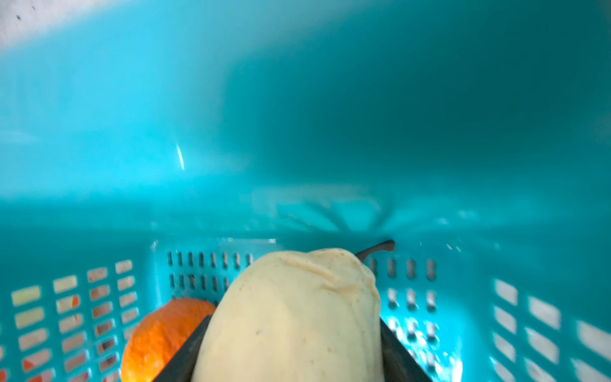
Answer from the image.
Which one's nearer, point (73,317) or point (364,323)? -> point (364,323)
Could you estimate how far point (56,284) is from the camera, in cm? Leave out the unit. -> 11.4
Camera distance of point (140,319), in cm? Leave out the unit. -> 15.0
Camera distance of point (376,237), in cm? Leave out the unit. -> 11.2
